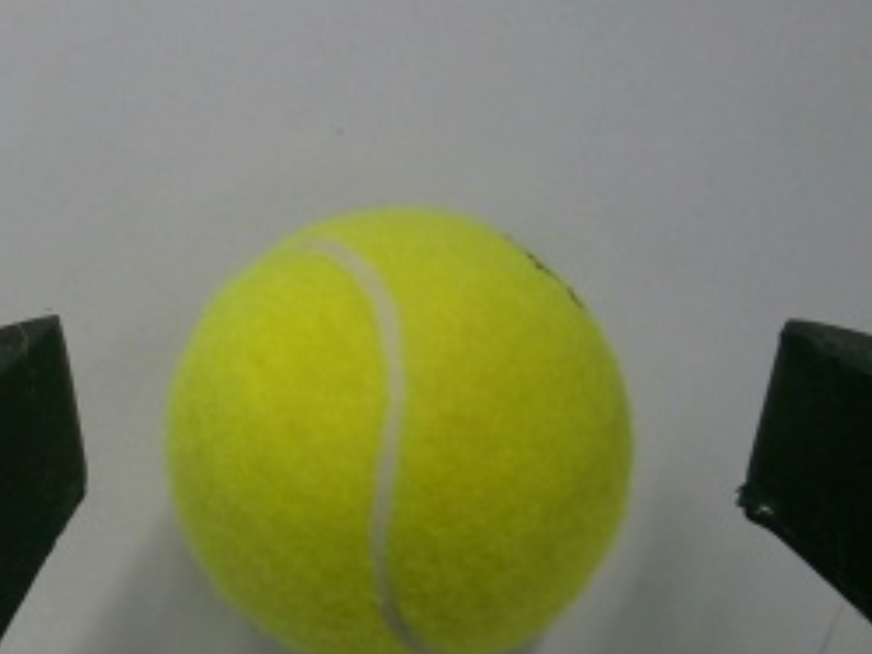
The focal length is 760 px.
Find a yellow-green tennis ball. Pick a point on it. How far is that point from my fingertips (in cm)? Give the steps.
Where the fingertips would meet: at (401, 387), depth ~ 10.8 cm
Yellow-green tennis ball: at (400, 417), depth ~ 8.1 cm
Ahead = object depth - fingertip depth = 8.1 - 10.8 = -2.7 cm
Right of the fingertips ~ -0.1 cm
Down from the fingertips ~ 0.4 cm
Straight-line distance = sqrt(ahead**2 + right**2 + down**2) = sqrt((-2.7)**2 + (-0.1)**2 + 0.4**2) = 2.7 cm
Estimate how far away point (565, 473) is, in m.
0.087
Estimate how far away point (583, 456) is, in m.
0.088
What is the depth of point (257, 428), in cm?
8.4
